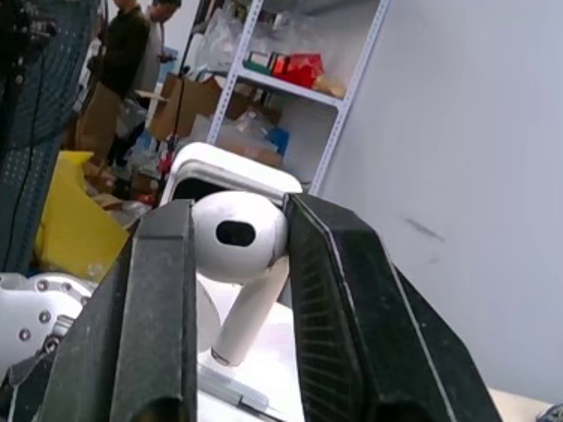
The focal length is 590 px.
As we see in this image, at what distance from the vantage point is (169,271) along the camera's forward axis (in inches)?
2.79

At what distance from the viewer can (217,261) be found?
10.3cm

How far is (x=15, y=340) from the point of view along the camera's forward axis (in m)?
0.27

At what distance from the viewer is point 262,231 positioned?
0.10 meters

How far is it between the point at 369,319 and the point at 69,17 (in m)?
1.18

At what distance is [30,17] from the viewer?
1042 mm

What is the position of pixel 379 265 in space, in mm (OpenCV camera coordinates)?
(12, 7, 75)

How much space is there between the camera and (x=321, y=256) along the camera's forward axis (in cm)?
8.0

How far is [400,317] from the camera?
2.70 inches

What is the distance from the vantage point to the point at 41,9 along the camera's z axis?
3.511 ft

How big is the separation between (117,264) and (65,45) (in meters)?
1.16

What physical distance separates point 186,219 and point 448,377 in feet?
0.14

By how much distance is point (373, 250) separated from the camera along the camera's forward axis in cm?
7.8

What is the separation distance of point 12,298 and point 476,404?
0.868ft

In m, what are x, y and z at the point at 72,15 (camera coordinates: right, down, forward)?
(-0.406, -0.382, 1.095)

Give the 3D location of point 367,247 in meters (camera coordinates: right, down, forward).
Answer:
(0.011, 0.005, 0.079)
